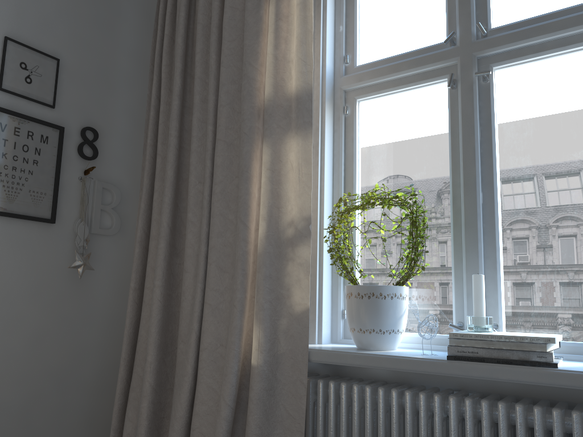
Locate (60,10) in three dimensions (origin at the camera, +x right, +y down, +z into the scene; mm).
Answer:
(-1000, -941, 2186)

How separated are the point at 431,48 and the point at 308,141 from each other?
0.60 meters

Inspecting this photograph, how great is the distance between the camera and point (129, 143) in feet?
8.00

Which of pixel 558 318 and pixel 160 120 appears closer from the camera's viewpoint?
pixel 558 318

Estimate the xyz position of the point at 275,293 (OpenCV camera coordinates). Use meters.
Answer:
(-0.05, 0.22, 1.70)

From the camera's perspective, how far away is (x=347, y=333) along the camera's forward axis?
6.21ft

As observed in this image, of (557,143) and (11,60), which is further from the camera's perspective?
(11,60)

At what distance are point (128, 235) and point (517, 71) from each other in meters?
1.78

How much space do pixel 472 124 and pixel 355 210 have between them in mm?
523

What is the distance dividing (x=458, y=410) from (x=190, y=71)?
5.46 feet

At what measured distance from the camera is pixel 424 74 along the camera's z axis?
1857 millimetres

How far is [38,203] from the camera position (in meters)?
2.04

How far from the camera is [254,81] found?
6.03 ft

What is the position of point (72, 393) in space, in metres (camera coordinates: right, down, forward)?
(-0.92, 0.69, 2.11)

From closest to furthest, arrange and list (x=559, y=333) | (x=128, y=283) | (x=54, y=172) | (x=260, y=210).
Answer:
1. (x=559, y=333)
2. (x=260, y=210)
3. (x=54, y=172)
4. (x=128, y=283)

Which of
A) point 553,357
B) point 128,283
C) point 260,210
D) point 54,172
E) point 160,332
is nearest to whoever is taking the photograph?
point 553,357

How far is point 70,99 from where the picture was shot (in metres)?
2.20

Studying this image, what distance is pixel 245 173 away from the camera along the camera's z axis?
177 cm

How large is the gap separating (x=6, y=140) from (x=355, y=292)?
57.2 inches

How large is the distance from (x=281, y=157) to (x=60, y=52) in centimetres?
116

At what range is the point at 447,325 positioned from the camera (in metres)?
1.71

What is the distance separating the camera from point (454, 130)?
1764 mm
